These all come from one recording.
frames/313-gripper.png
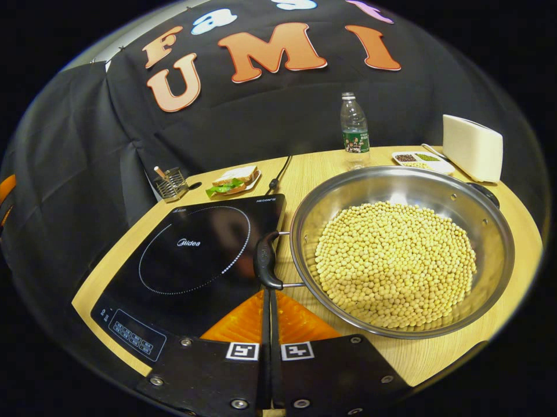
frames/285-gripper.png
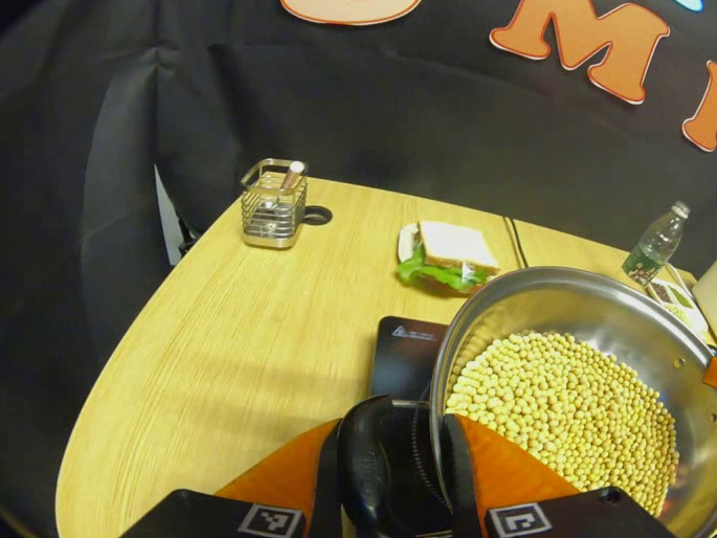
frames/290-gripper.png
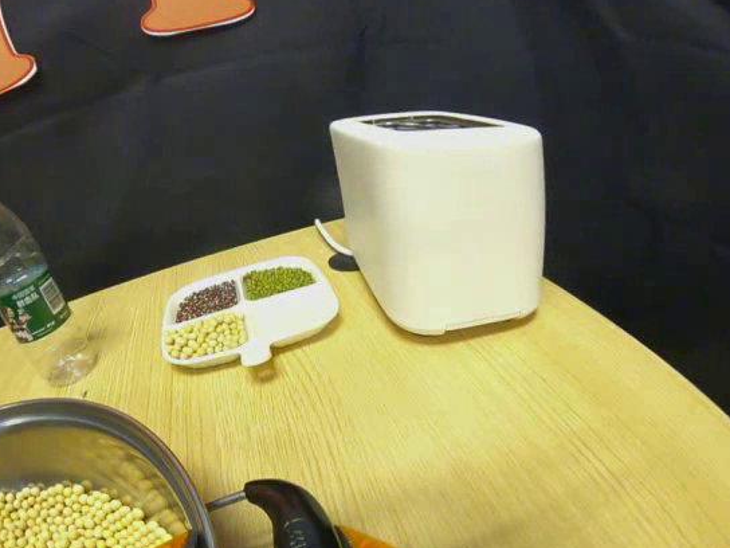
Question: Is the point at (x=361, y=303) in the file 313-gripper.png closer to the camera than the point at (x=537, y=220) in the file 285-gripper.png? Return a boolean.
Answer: true

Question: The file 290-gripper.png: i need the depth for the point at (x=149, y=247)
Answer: 58.4 cm

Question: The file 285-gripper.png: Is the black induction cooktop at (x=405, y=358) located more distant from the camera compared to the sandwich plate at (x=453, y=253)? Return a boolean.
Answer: false

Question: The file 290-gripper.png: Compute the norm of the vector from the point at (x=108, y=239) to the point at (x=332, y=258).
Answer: 35.5 cm

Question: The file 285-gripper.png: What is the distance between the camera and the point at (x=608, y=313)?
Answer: 22.7 cm

